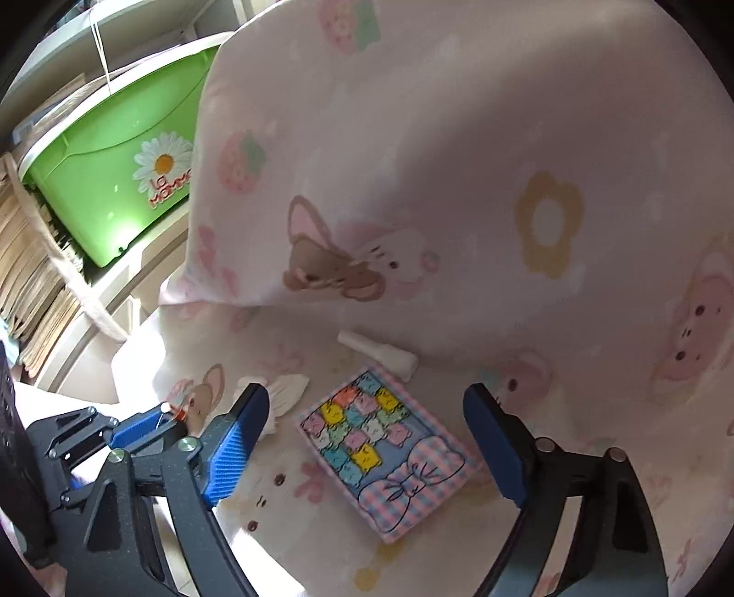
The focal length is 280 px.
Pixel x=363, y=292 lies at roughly 16 cm from the camera.
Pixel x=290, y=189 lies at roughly 11 cm from the camera.
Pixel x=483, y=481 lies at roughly 11 cm from the camera.
